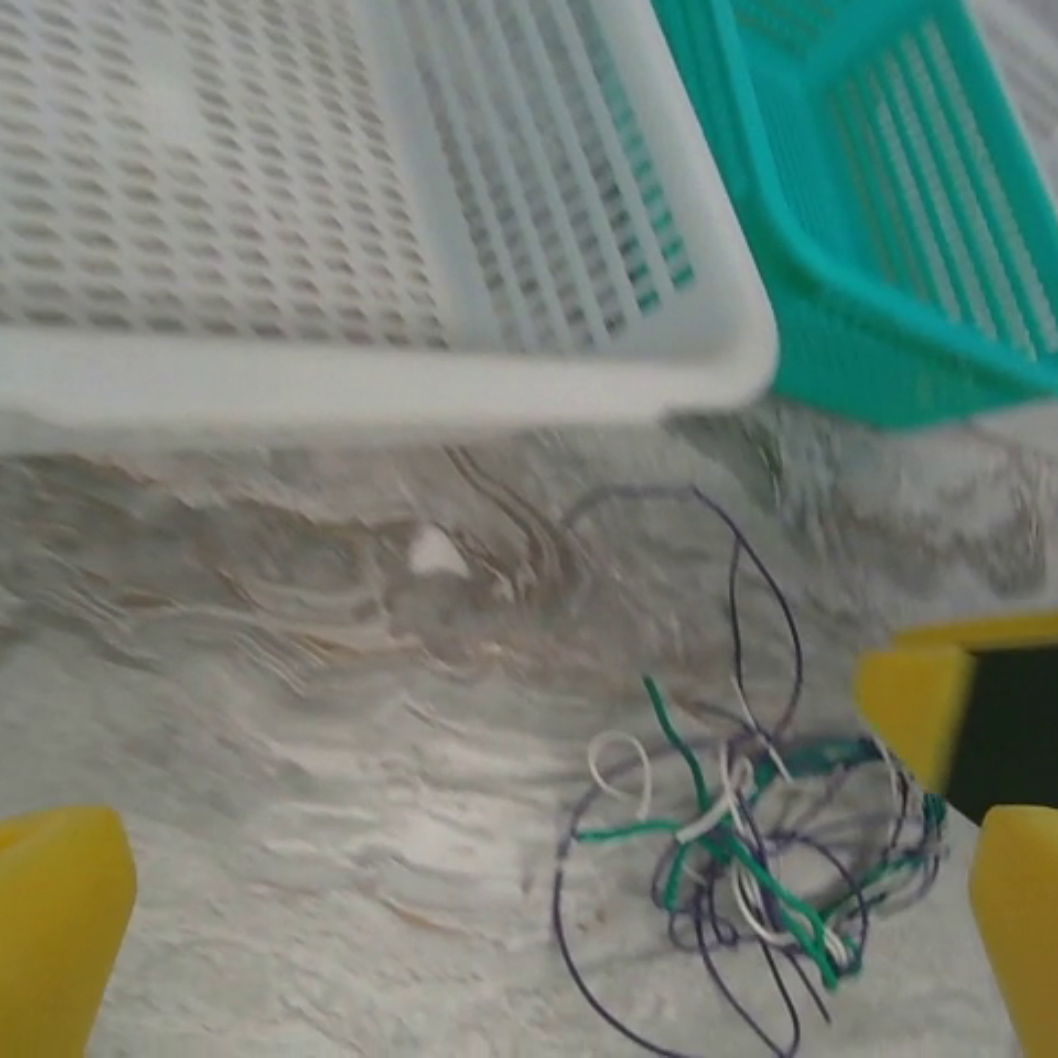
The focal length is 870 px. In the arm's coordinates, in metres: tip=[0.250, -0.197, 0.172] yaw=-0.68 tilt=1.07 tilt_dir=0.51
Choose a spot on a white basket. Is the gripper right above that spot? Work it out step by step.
White basket: pixel (122, 221)
Where the gripper would land: (185, 939)
Gap right in the image ≈ -0.061 m
Gap up in the image ≈ 0.198 m
Image right, in the arm's axes = (cos(yaw), sin(yaw)) = (cos(-0.68), sin(-0.68)) = (0.778, -0.629)
Image up, in the arm's axes = (-sin(yaw), cos(yaw)) = (0.629, 0.778)
Move = gap right × image right + gap up × image up = -0.061 × (0.778, -0.629) + 0.198 × (0.629, 0.778) = (0.077, 0.192) m
New position = tip + move = (0.250, -0.197) + (0.077, 0.192) = (0.327, -0.005) m
Length of the move = √(0.077² + 0.192²) = 0.207 m
Lined up (within 0.02 m)? 0.207 ≥ 0.02, so no
